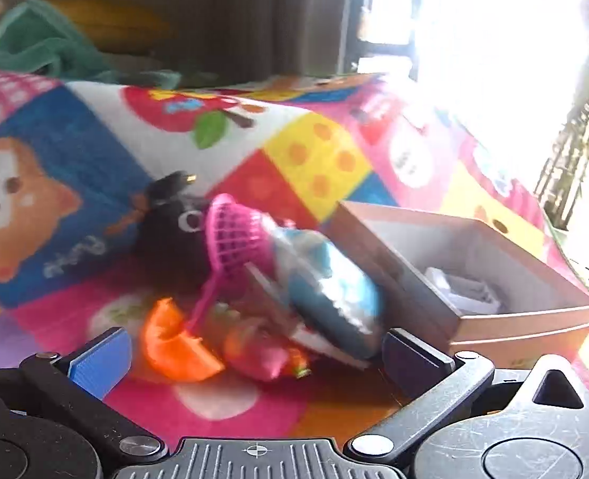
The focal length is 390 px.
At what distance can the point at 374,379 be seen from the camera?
24.9 cm

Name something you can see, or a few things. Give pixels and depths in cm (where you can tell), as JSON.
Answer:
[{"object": "blue packet", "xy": [333, 288], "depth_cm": 23.3}, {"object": "black plush", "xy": [169, 235], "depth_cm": 27.8}, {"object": "pink net scoop", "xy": [235, 230]}]

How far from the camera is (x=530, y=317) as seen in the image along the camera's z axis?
23.0cm

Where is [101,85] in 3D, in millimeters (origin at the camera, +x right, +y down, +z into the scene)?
(-196, -161, 351)

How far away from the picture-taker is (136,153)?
0.340 m

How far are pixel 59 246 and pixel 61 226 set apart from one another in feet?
0.070

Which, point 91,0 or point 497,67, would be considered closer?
point 91,0

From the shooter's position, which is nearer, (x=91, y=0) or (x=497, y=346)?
(x=497, y=346)

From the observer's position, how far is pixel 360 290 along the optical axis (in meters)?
0.247

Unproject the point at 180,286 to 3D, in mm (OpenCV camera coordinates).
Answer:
(-86, 36, 288)

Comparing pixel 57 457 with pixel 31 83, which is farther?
pixel 31 83

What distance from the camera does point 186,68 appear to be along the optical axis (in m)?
0.843

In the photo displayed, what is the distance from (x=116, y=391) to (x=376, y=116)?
42.0 cm

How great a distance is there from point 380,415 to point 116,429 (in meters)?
0.191

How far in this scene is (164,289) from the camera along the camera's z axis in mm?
296

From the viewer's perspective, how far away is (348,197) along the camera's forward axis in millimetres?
422

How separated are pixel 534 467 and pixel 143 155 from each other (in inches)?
14.26

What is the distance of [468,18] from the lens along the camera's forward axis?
211.7cm
